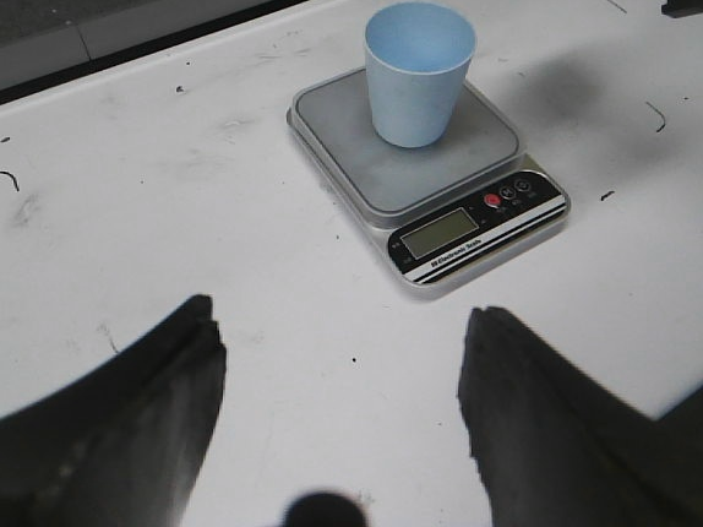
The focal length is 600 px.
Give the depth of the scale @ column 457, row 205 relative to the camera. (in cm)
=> 43.7 centimeters
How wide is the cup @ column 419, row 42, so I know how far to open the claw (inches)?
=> 2.6 inches
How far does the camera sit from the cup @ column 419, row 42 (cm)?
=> 43.7 centimeters
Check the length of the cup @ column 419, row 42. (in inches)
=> 4.0 inches
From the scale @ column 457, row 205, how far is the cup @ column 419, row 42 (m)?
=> 0.122 meters
